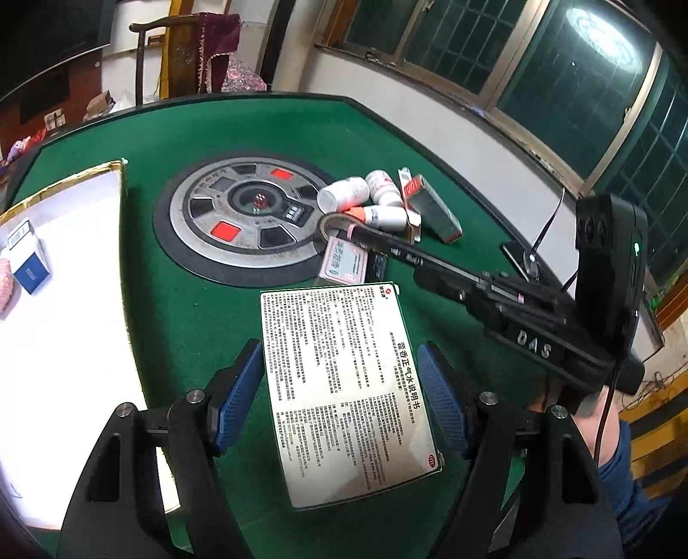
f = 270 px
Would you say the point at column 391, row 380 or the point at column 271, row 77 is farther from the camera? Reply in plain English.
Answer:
The point at column 271, row 77 is farther.
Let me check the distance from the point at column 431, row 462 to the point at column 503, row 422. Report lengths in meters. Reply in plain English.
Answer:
About 0.048 m, straight-line.
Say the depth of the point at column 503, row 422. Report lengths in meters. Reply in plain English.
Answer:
It's 0.060 m away.
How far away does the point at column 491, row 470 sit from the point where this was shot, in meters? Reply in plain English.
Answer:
0.045 m from the camera.
